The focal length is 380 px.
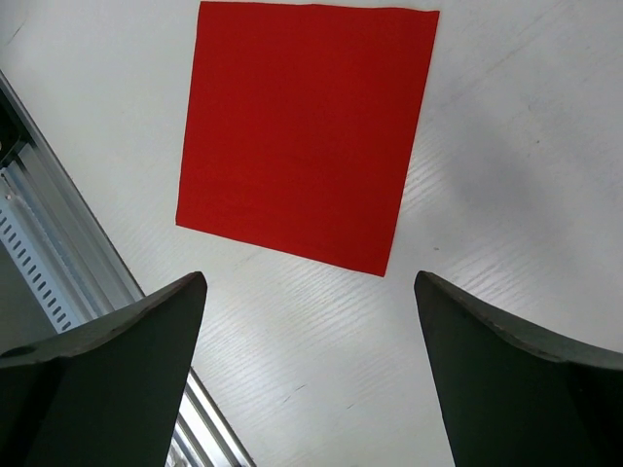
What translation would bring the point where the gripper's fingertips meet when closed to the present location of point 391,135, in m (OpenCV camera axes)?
(0.062, -0.096, 0.140)

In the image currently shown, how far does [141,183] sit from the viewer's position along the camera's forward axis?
36.8cm

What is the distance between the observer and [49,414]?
0.06 m

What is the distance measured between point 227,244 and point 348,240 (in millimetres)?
112

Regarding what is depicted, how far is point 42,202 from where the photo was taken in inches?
16.13

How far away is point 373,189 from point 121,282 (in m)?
0.27

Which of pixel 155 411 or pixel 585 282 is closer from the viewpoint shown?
pixel 155 411

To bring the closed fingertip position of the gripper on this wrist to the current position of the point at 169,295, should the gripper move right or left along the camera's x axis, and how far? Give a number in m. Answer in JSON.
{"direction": "left", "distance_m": 0.042}

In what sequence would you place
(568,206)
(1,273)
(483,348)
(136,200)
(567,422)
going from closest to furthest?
1. (567,422)
2. (483,348)
3. (568,206)
4. (136,200)
5. (1,273)

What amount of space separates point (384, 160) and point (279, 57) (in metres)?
0.12

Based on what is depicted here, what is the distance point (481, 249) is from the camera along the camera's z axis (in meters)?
0.28

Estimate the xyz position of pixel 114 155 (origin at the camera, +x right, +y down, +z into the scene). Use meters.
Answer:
(-0.197, -0.083, 0.375)

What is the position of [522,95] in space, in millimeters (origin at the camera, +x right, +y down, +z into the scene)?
(145, -99, 261)

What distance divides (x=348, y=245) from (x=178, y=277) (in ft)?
0.57

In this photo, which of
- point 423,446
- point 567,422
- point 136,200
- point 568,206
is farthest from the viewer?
point 136,200

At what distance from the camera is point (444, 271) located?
29.0cm

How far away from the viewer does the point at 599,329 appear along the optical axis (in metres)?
0.26

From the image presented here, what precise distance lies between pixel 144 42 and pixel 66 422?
371mm

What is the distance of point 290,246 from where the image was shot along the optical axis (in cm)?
32.6

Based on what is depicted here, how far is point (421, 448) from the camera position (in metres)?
0.31

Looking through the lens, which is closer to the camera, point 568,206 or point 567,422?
point 567,422

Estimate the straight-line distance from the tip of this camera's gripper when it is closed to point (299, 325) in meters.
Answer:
0.19

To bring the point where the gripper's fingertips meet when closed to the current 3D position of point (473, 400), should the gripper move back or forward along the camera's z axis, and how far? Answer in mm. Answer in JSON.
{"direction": "back", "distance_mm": 52}

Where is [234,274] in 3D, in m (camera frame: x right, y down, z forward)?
(-0.072, 0.033, 0.347)

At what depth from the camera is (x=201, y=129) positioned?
13.38 inches

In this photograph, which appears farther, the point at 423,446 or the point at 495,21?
the point at 423,446

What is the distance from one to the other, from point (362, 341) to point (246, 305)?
0.11 metres
